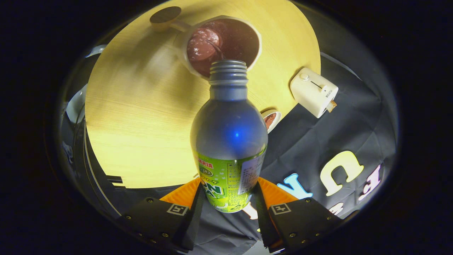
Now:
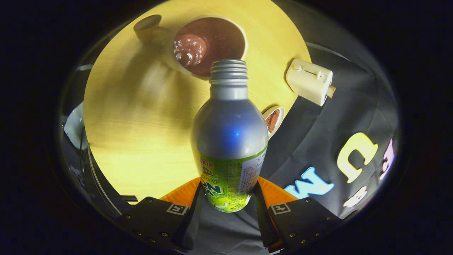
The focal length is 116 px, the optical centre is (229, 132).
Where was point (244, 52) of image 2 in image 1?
[256, 58]
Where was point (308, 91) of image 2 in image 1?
[308, 102]
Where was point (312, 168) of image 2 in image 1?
[295, 175]
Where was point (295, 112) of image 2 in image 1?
[291, 118]
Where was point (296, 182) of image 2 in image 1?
[278, 185]
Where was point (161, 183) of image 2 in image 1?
[148, 167]
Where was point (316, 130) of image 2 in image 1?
[307, 139]
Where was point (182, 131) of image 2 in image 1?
[181, 119]
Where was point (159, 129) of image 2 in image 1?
[157, 115]
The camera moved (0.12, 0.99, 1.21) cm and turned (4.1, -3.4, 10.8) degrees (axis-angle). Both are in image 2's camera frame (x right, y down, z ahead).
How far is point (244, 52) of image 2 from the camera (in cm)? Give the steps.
In image 1: (256, 58)
Lens distortion: too large to triangulate
Depth by eye ≈ 10.6 cm
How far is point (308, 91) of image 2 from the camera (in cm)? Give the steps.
In image 1: (308, 102)
Lens distortion: too large to triangulate
Depth by eye ≈ 33.4 cm
